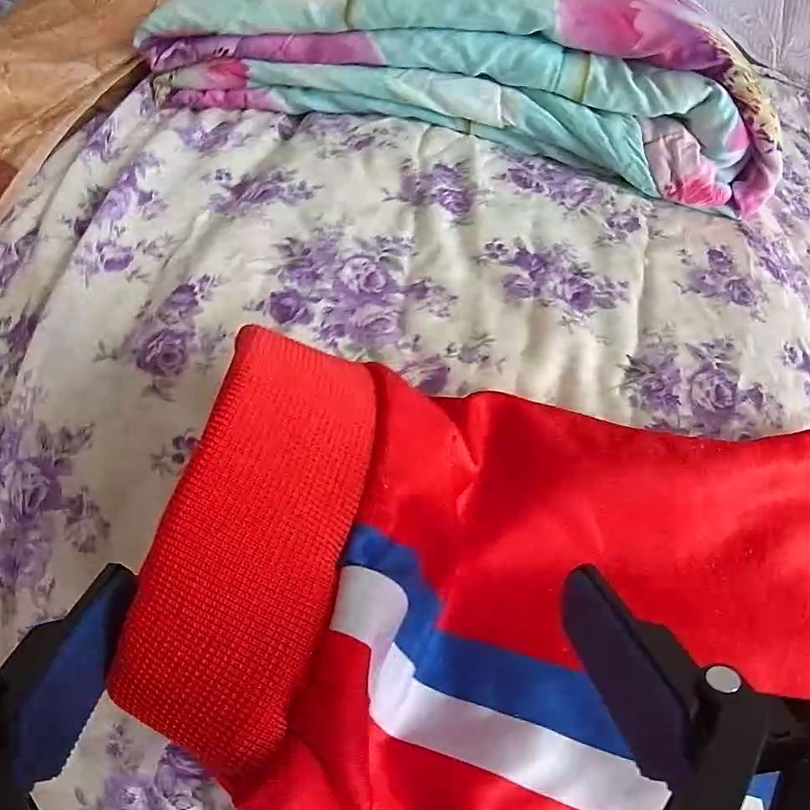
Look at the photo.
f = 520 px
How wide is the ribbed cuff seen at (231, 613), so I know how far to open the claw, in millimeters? Around 41 mm.
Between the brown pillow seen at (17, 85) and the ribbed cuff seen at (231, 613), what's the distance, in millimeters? Around 388 mm.
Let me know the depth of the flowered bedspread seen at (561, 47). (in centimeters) Around 21.7 cm.
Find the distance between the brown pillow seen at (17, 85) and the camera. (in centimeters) Around 25.0 cm.
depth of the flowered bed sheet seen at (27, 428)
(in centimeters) Around 16.3 cm.
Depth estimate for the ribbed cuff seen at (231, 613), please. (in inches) Around 4.0 in.
